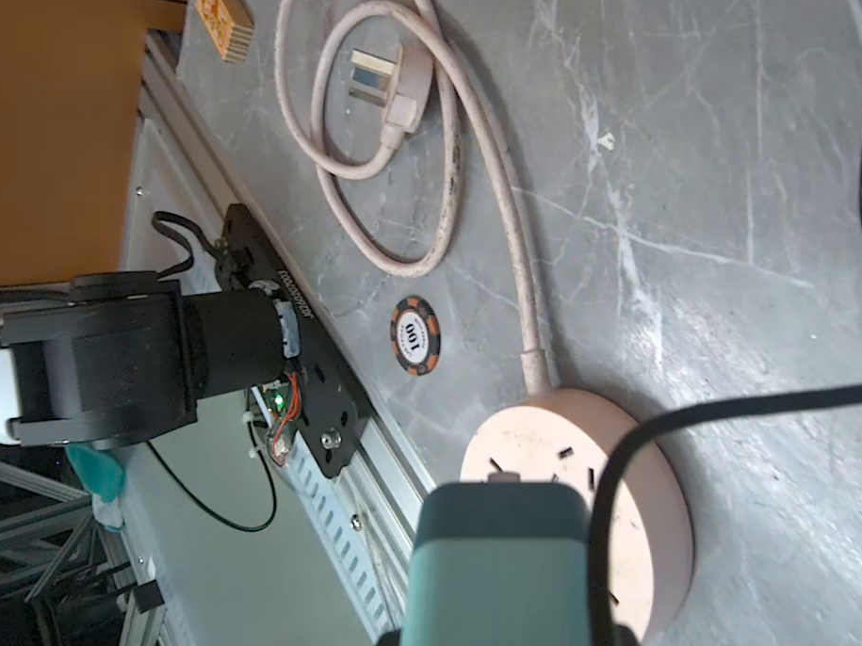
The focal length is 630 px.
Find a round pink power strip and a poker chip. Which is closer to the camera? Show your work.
Round pink power strip: pixel (551, 439), depth ≈ 24.5 cm
Poker chip: pixel (413, 317), depth ≈ 34.1 cm
Comparison: 24.5 < 34.1
Answer: round pink power strip
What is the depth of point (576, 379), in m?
0.271
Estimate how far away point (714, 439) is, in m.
0.230
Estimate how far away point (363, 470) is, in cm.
39.9
